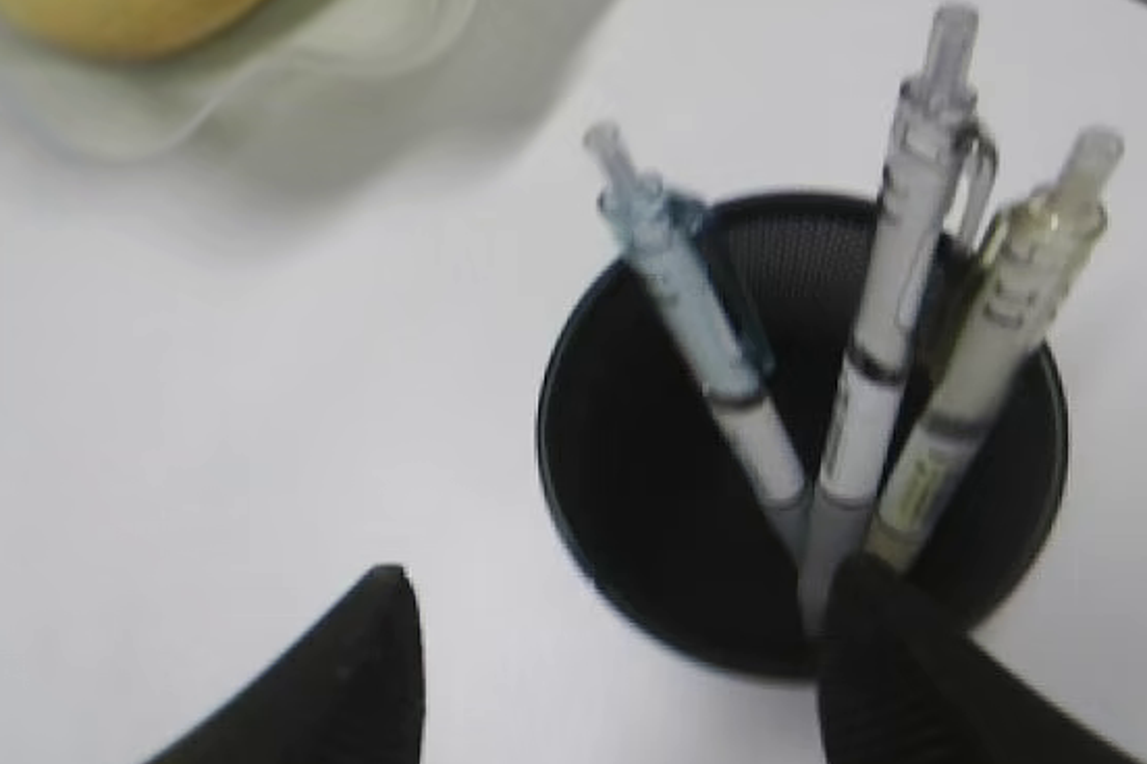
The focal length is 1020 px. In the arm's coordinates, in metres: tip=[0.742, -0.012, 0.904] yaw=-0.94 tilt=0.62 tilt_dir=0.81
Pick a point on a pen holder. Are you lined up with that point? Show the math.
Pen holder: at (659, 520)
Where the gripper would land if it went straight down: (648, 632)
Offset right in the picture ≈ -0.004 m
Offset up in the picture ≈ 0.024 m
Picture right, in the arm's axes = (cos(yaw), sin(yaw)) = (cos(-0.94), sin(-0.94)) = (0.590, -0.808)
Picture up, in the arm's axes = (-sin(yaw), cos(yaw)) = (0.808, 0.590)
Move = offset right · picture right + offset up · picture up = -0.004 · (0.590, -0.808) + 0.024 · (0.808, 0.590) = (0.017, 0.017) m
Goal = tip + move = (0.742, -0.012) + (0.017, 0.017) = (0.759, 0.005) m
Length of the move = √(0.017² + 0.017²) = 0.024 m
Lined up (within 0.02 m)? 0.024 ≥ 0.02, so no
